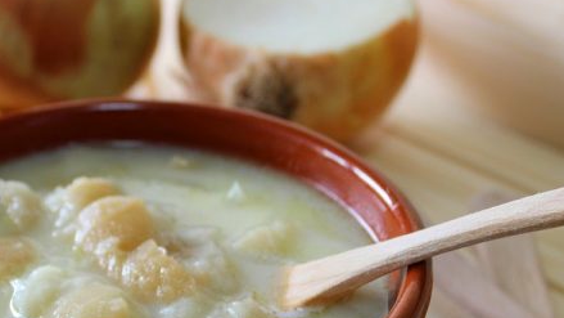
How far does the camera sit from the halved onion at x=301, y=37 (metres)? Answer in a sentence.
From the lens, the halved onion at x=301, y=37 is about 0.497 metres away.

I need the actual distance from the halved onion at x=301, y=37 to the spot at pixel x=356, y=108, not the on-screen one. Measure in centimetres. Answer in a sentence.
Going straight from the halved onion at x=301, y=37 to the spot at pixel x=356, y=108 covers 3.1 centimetres.

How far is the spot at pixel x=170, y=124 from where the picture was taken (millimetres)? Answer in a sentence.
The spot at pixel x=170, y=124 appears at a camera distance of 432 millimetres.

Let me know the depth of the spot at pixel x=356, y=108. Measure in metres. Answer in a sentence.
The distance between the lens and the spot at pixel x=356, y=108 is 0.499 metres.

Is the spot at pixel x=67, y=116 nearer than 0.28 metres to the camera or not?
no

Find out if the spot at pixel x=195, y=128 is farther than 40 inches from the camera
no

